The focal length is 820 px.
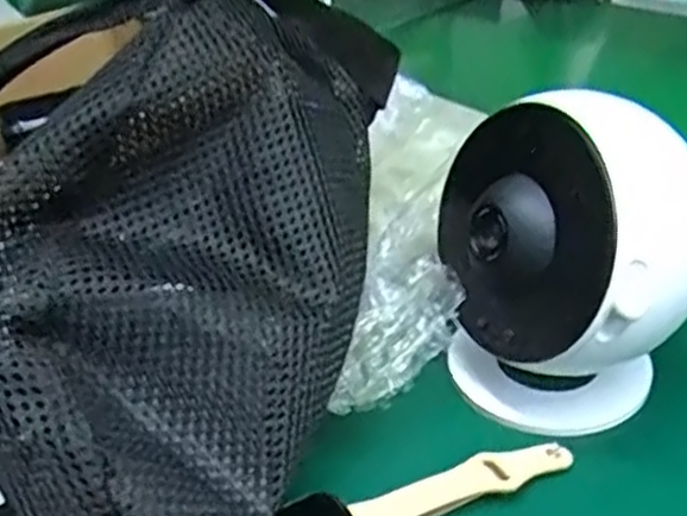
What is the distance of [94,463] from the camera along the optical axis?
22.5 centimetres

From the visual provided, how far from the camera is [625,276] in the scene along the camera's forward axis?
27.3 cm

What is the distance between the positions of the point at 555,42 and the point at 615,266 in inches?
27.53

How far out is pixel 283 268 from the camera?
11.17 inches

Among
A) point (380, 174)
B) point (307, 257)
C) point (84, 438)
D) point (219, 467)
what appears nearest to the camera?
point (84, 438)

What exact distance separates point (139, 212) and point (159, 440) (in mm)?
82

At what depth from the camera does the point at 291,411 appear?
266 millimetres

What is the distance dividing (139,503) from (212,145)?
12.6 centimetres

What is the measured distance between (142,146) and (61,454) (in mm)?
109

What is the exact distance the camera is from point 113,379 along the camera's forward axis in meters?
0.242

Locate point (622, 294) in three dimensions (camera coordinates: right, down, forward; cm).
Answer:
(9.3, 1.2, 27.5)

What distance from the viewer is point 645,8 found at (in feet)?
2.773

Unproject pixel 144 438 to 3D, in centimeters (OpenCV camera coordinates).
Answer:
(-5.8, 5.3, 24.0)

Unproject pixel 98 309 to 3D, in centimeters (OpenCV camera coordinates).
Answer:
(-7.2, 1.5, 24.0)

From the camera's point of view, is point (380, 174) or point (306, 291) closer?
point (306, 291)

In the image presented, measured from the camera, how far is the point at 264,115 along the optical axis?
0.294 m

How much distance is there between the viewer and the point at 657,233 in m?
0.283

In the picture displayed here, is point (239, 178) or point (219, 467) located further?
point (239, 178)

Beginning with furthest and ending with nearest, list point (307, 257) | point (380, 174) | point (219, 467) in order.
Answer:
point (380, 174), point (307, 257), point (219, 467)

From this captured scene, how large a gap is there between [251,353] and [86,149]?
3.48 inches

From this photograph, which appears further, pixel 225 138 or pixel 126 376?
pixel 225 138

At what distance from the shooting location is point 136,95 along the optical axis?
278 millimetres

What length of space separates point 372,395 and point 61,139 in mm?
143
